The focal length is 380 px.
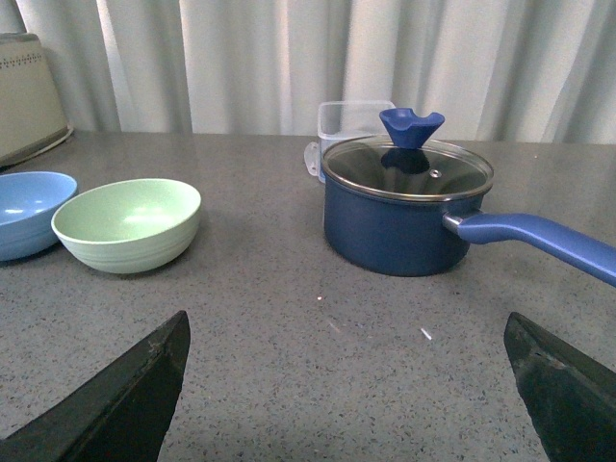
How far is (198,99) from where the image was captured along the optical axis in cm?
76.0

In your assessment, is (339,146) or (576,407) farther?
(339,146)

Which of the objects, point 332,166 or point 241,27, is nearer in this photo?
point 332,166

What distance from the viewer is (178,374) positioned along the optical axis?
0.092 meters

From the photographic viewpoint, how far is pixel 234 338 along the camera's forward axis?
0.997 ft

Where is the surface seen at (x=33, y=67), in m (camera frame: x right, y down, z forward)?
(-0.478, -0.292, 0.659)

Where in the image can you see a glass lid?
(407, 168)

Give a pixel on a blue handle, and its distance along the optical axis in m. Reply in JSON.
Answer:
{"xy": [538, 240], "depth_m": 0.262}

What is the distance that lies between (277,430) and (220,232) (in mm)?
256

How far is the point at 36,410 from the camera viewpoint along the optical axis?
0.816 feet

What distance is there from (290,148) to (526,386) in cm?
65.4

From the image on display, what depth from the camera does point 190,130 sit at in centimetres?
81.7

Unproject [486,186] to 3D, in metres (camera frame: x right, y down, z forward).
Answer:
(0.160, -0.044, 0.343)

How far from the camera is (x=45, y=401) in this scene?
25.4cm

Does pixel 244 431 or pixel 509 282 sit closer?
pixel 244 431

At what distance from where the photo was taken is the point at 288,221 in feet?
1.541

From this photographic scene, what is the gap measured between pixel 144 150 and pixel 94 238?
344 millimetres

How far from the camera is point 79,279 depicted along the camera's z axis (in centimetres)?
36.8

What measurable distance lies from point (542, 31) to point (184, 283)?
0.755 meters
